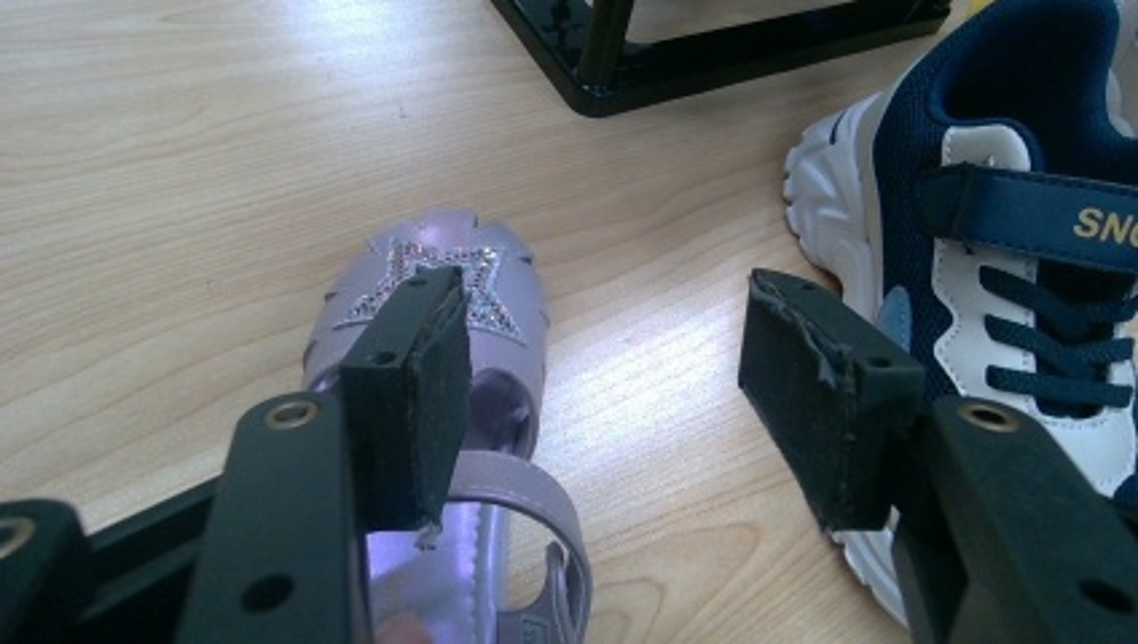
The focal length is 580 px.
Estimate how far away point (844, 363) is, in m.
0.079
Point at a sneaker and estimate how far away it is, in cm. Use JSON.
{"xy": [962, 197], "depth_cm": 15.7}
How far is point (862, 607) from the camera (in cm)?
17.6
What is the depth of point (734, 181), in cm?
26.2
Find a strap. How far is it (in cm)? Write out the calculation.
Location: (1045, 216)
Endpoints: (1023, 254), (1036, 172)
Size in pixels = sqrt((1036 - 1023)^2 + (254 - 172)^2) = 83 px
Actual size ≈ 2.1 cm
Depth = focal length * actual size / size in pixels = 580 * 2.1 / 83 = 14.7 cm
